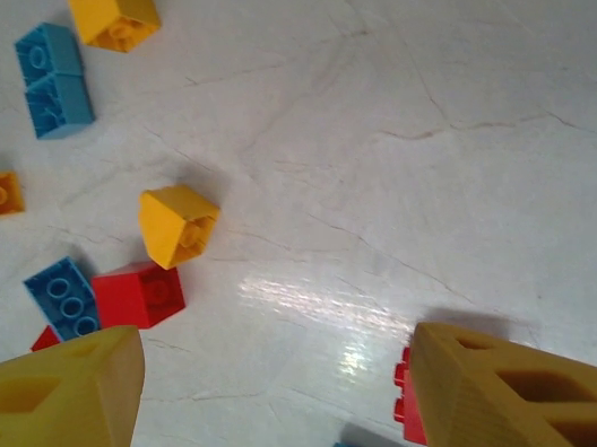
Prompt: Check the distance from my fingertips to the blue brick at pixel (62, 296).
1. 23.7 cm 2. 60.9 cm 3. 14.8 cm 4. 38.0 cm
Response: 1

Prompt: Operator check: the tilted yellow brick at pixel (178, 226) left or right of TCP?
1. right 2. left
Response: 2

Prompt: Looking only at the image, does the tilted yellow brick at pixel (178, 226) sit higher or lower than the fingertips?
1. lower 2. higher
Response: 2

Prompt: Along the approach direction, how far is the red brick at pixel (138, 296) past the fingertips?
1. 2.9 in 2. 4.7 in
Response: 2

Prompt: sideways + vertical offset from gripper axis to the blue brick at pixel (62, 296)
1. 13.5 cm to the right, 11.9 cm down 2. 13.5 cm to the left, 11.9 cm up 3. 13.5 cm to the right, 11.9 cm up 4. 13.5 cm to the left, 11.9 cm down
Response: 4

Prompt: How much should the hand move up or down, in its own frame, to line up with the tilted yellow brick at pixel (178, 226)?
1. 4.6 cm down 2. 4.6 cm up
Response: 1

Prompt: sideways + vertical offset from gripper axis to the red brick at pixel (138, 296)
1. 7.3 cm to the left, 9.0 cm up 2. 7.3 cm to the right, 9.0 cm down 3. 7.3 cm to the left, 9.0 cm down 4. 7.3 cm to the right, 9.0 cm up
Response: 3

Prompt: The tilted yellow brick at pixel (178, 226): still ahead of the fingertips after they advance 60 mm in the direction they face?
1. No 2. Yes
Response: 2

